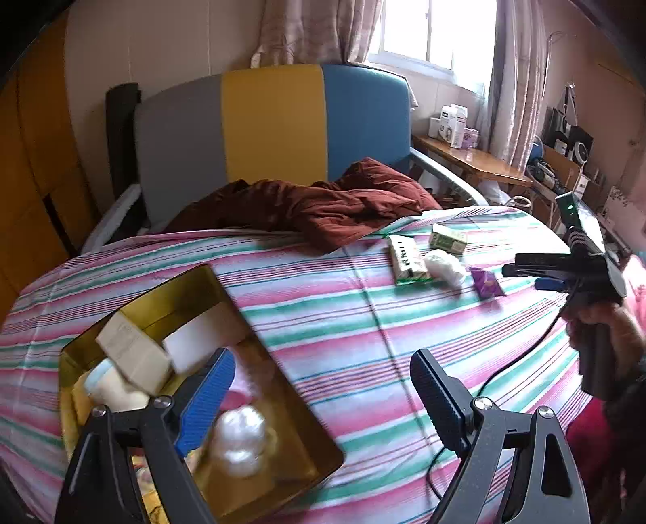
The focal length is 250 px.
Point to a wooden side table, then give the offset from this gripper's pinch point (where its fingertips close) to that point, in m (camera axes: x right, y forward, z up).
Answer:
[477, 161], offset (0.717, 0.750, 0.593)

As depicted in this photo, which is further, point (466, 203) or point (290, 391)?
point (466, 203)

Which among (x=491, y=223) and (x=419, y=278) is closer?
(x=419, y=278)

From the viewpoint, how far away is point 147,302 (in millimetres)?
264

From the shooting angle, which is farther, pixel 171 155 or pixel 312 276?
pixel 171 155

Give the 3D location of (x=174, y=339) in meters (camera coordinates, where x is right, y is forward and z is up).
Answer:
(-0.172, 0.249, -0.066)

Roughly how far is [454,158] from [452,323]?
0.917 meters

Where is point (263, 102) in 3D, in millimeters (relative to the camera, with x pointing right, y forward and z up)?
(-207, 690, 639)

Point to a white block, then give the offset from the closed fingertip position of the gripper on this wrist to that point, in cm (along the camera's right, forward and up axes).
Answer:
(202, 335), offset (-13.6, 12.5, -2.5)

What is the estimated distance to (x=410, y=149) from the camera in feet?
2.963

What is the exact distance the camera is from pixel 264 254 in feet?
1.275

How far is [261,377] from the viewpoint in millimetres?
221

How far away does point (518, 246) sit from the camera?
0.453 metres

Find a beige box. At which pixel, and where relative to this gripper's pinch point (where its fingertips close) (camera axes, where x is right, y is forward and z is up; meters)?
[133,351], offset (-0.199, 0.070, -0.038)

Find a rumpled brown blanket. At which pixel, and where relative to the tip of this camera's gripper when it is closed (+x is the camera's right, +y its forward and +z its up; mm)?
[323, 206], offset (3, 261, 159)

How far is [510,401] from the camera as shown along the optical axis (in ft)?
0.699

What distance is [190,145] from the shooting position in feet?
2.331

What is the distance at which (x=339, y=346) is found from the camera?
0.274 metres

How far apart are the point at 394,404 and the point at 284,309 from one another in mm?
175

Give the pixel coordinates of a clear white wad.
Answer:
(240, 439)

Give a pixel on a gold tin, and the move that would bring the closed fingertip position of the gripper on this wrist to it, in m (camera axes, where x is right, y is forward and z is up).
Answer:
(170, 290), offset (-0.196, 0.149, 0.024)

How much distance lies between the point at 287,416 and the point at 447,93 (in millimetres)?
1644

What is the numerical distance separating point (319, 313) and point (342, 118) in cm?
80.8
